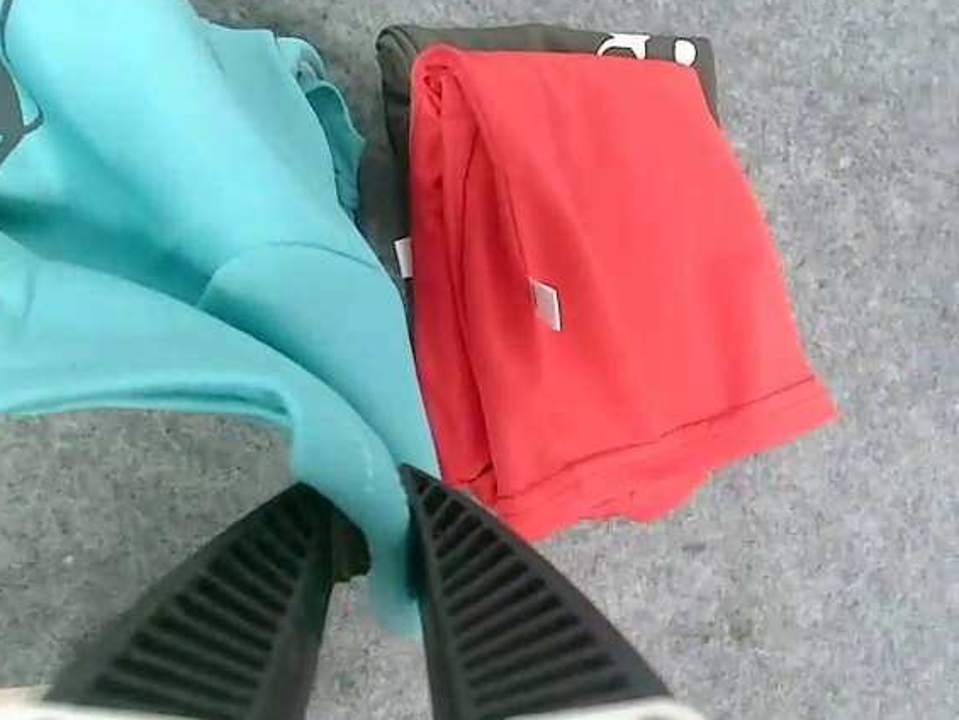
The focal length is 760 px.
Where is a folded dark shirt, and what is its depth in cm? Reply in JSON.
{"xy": [391, 155], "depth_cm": 29.9}
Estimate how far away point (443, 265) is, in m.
0.262
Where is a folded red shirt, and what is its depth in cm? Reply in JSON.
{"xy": [603, 291], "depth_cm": 27.3}
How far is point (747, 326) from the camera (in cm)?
29.2
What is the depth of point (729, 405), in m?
0.289
